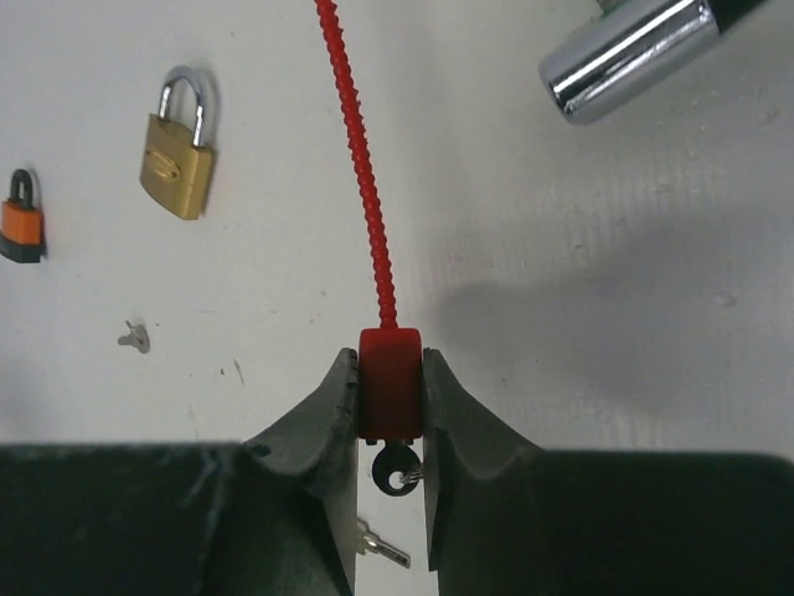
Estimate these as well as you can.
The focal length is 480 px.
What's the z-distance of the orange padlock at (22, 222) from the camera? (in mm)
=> 379
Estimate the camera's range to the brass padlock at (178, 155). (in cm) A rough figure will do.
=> 24
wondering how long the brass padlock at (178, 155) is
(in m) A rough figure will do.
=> 0.07
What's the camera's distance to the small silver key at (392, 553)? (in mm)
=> 225
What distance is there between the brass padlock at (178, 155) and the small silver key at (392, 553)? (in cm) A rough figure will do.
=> 22
